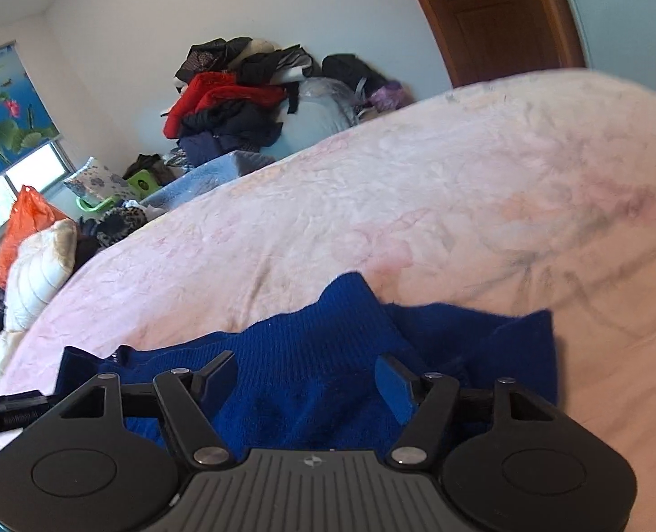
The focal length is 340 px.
**Give the depth of the sweater at x=315, y=360 relative to the camera. Measure in cm. Answer in a sentence.**
Along the camera's viewing axis, the sweater at x=315, y=360 is 17.2 cm out.

**Camera distance of the spot at pixel x=413, y=2? Measure in cm. Answer in a sentence.**
Measured from the camera, the spot at pixel x=413, y=2 is 159.5 cm away.

**Quick one: depth of the spot at pixel x=355, y=208? Measure in cm. Answer in a sentence.**
From the lens, the spot at pixel x=355, y=208 is about 31.8 cm away.

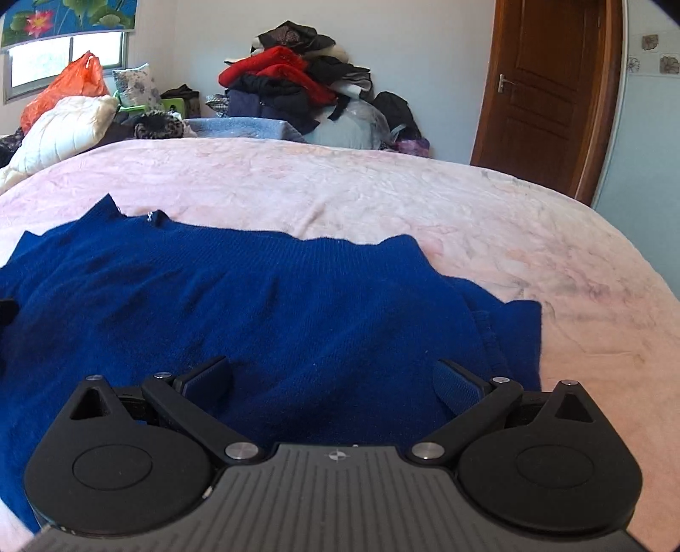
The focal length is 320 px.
**Give the depth of the spot at pixel x=597, y=313 relative to the camera. Measure in cm. Answer in a sentence.**
Along the camera's viewing axis, the spot at pixel x=597, y=313 is 21.9 cm out.

**Camera distance of the blue sweater at x=275, y=305? Measure in cm. Answer in a sentence.**
Measured from the camera, the blue sweater at x=275, y=305 is 17.3 cm away.

**Quick one: depth of the spot at pixel x=154, y=141? Measure in cm. Answer in a sentence.**
From the lens, the spot at pixel x=154, y=141 is about 61.1 cm away.

